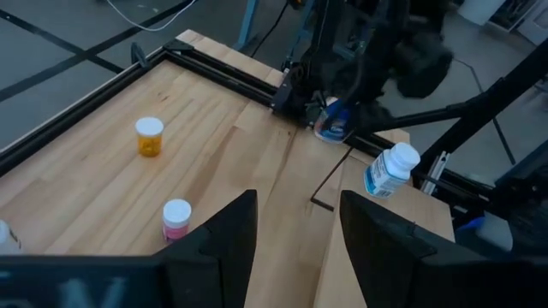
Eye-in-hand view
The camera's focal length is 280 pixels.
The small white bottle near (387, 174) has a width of 0.053m.
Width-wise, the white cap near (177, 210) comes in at 0.037m.
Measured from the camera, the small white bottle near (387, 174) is 0.396m away.
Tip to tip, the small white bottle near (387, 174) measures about 0.093m.
